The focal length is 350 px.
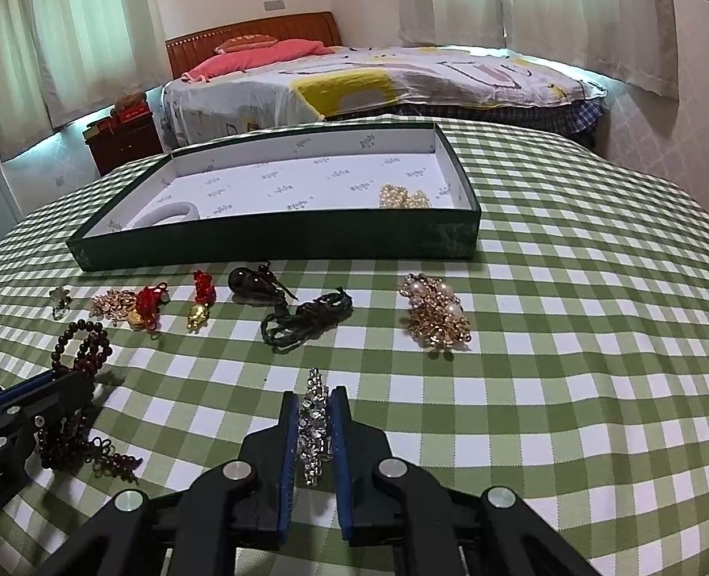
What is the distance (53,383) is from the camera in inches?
4.52

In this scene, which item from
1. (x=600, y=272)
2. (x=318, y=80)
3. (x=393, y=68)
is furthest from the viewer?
(x=393, y=68)

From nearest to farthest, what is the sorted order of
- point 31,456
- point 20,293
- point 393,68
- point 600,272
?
point 31,456 → point 600,272 → point 20,293 → point 393,68

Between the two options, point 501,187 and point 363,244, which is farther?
point 501,187

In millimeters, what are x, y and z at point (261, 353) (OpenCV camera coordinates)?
(-46, 33, 170)

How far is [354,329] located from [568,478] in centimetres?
12.5

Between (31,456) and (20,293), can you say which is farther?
(20,293)

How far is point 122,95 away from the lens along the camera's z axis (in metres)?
1.74

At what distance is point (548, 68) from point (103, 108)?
8.479 feet

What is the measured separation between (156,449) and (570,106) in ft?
4.83

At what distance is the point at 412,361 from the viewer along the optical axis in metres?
0.16

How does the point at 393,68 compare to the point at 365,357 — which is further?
the point at 393,68

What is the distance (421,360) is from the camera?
0.16m

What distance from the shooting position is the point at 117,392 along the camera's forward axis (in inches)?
5.98

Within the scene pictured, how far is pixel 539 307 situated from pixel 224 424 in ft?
0.57

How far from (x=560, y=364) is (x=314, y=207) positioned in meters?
0.21

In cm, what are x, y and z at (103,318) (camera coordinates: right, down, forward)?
(-17.6, 1.8, 20.2)

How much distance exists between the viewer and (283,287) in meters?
0.21

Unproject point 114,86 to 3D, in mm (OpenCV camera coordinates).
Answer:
(-1533, -1412, 1671)

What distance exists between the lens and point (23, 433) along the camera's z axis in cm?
8.3

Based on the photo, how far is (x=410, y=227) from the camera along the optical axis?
0.670 feet

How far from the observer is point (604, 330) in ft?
0.53

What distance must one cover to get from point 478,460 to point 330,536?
63 millimetres
